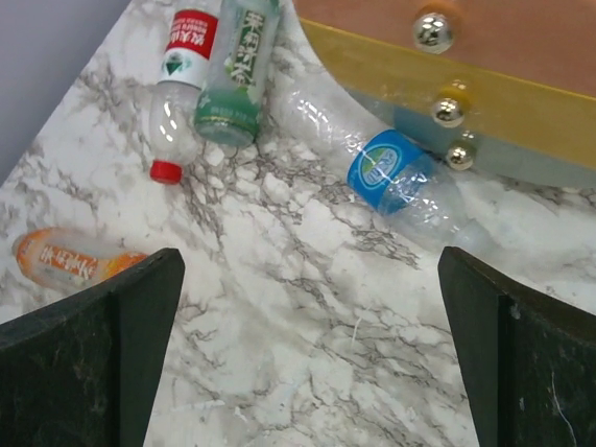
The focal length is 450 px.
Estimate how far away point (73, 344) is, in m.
0.086
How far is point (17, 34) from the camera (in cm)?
59.4
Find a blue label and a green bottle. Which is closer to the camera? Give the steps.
Blue label: pixel (388, 154), depth ≈ 36.8 cm
Green bottle: pixel (229, 104), depth ≈ 44.4 cm
Compare the depths: 36.8 < 44.4
Closer to the camera: blue label
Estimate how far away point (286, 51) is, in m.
0.514
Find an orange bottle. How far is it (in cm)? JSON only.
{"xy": [69, 261], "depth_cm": 45.6}
